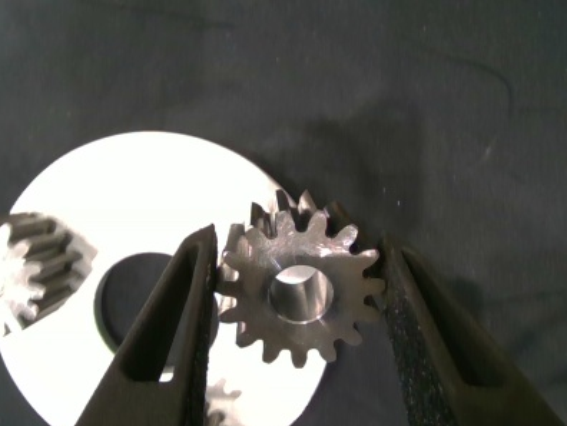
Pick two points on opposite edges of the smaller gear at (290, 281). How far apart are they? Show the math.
Real size ~ 3.7 cm
Endpoints: (229, 238), (354, 325)
Size in the image = sqrt((354 - 229)**2 + (325 - 238)**2) = 152 px
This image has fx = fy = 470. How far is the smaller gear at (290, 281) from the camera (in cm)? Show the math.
Depth = focal length * real size / size in the image = 470 * 3.7 / 152 = 11.4 cm
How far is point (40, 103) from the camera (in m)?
0.180
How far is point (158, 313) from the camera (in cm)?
9.2
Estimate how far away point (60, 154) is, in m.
0.182
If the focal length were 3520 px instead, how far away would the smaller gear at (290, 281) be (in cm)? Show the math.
Depth = focal length * real size / size in the image = 3520 * 3.7 / 152 = 85.7 cm
